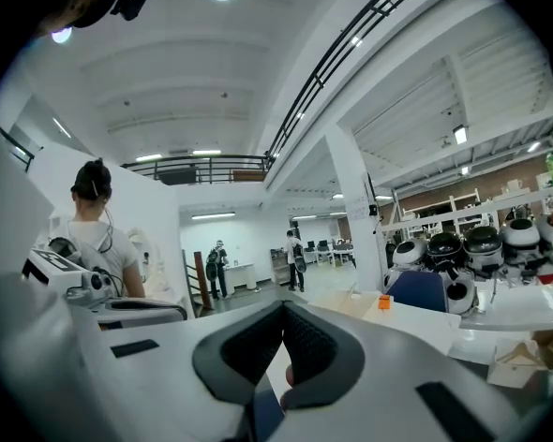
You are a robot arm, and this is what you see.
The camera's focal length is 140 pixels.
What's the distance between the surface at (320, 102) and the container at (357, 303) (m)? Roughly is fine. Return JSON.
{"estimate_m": 1.9}
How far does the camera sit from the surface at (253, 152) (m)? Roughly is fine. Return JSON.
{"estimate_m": 4.7}
